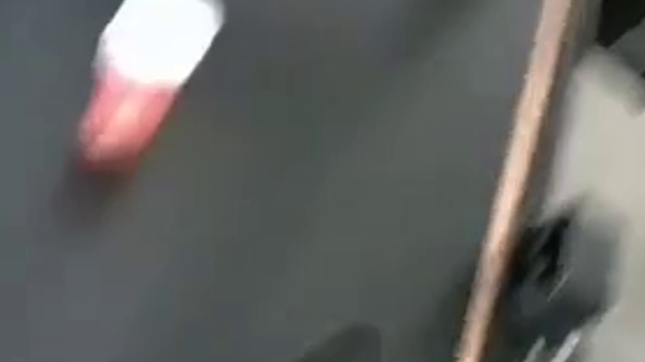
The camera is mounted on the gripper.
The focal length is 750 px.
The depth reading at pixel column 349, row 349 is 0.10 metres.
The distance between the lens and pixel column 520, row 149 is 0.37 metres.
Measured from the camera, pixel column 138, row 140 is 0.27 metres away.
